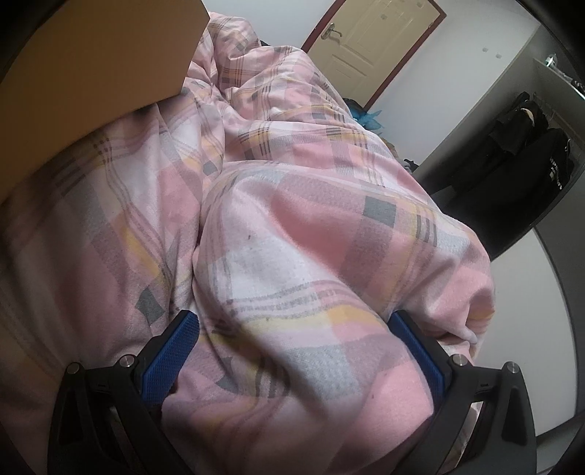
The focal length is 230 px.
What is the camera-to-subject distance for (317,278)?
7.1cm

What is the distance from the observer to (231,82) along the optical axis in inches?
12.11

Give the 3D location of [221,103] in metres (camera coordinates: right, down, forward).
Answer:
(-0.111, -0.235, 0.292)

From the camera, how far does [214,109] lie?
0.636ft

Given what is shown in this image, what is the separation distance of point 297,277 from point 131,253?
2.66 inches

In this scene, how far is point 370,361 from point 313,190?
6.1cm

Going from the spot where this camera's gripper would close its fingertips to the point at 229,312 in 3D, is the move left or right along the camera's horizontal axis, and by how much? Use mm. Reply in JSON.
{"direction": "left", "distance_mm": 21}

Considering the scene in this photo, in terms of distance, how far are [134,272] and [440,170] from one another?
1.104 metres

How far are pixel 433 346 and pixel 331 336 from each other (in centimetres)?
4.6

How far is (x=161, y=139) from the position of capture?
11.0 centimetres

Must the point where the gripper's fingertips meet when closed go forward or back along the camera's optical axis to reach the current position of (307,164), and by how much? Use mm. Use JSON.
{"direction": "forward", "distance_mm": 54}

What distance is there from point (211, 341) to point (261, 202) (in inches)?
2.34

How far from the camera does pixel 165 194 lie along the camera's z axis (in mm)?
102

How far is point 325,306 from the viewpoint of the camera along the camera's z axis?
0.217ft

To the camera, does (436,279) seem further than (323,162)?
No

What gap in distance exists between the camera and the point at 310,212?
3.04 inches

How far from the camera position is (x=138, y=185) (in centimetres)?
8.4

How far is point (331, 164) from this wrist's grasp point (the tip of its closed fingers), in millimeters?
121

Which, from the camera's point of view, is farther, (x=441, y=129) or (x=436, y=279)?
(x=441, y=129)

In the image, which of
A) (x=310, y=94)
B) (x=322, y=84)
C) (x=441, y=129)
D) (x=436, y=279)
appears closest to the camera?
(x=436, y=279)

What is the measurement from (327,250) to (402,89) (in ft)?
7.488

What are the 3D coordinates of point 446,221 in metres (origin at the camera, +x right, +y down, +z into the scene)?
(0.075, -0.014, 0.089)

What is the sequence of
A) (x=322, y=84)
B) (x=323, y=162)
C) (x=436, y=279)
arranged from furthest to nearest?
(x=322, y=84) > (x=323, y=162) > (x=436, y=279)

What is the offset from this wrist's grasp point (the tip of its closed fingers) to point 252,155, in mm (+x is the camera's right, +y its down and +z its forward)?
(-40, -134, 86)

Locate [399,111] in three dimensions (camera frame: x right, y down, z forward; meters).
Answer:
(0.957, -1.217, 1.531)

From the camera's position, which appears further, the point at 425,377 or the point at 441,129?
the point at 441,129

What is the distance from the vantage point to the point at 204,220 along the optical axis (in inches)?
4.67
